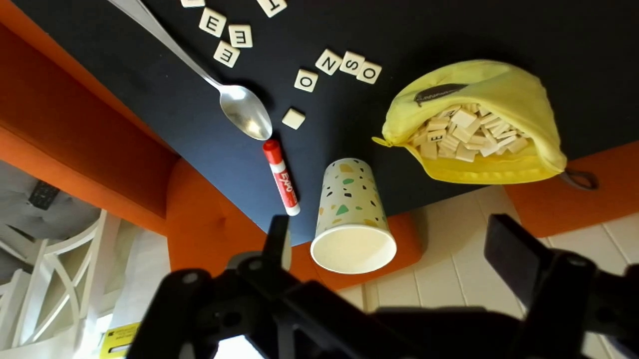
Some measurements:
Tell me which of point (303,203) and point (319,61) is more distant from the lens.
Point (303,203)

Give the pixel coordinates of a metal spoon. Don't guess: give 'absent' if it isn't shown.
(244,109)

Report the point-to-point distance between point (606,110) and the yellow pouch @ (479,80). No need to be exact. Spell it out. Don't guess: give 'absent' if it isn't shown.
Eighteen centimetres

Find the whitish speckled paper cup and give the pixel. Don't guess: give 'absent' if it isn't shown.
(349,199)

